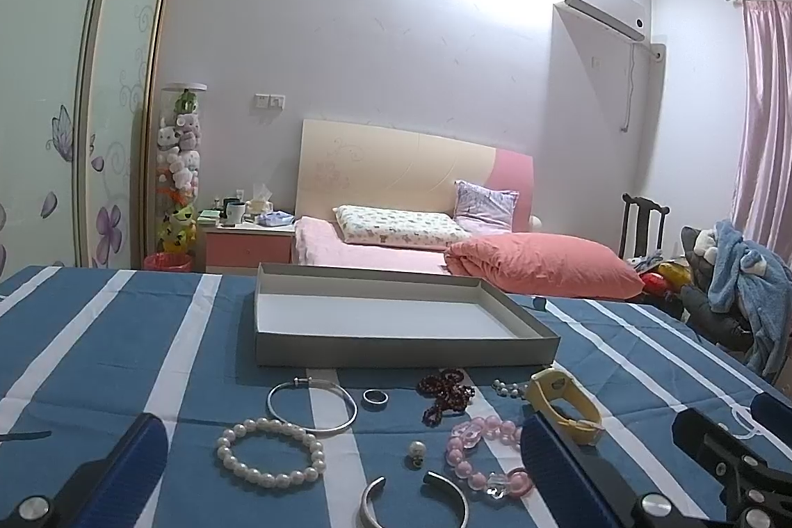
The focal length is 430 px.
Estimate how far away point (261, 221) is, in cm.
217.2
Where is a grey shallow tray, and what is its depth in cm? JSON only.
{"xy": [318, 317], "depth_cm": 49.9}
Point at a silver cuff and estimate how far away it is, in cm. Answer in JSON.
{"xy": [446, 487], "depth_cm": 25.8}
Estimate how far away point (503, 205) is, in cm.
244.1
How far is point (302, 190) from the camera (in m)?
2.330
